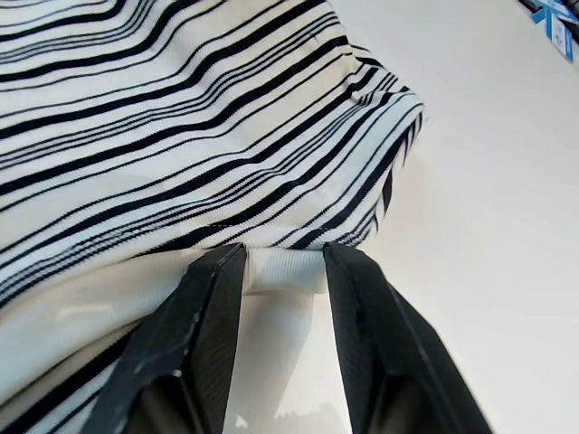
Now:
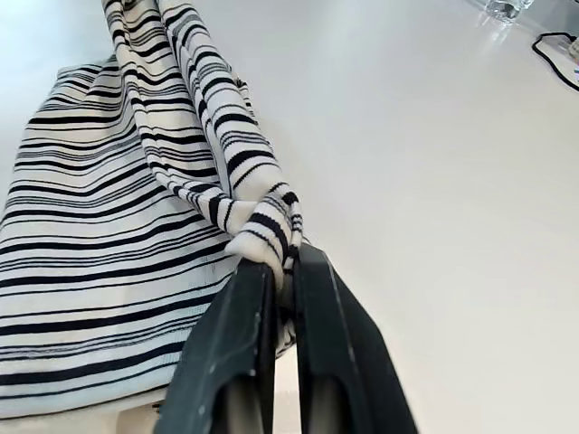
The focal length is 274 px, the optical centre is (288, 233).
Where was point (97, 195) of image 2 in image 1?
out of view
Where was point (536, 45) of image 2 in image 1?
out of view
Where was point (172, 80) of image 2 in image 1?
out of view
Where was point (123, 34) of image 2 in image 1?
out of view
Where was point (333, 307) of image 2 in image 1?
on the gripper
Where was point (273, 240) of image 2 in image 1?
moved
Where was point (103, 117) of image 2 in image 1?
out of view
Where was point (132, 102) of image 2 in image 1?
out of view
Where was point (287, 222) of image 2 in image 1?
moved
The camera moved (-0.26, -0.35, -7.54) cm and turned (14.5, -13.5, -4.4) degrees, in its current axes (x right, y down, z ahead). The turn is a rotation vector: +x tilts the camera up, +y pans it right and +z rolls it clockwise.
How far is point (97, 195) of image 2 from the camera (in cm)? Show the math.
In image 1: out of view, so can't triangulate
Estimated depth: about 16.0 cm
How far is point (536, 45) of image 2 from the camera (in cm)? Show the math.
In image 1: out of view, so can't triangulate
Estimated depth: about 50.6 cm
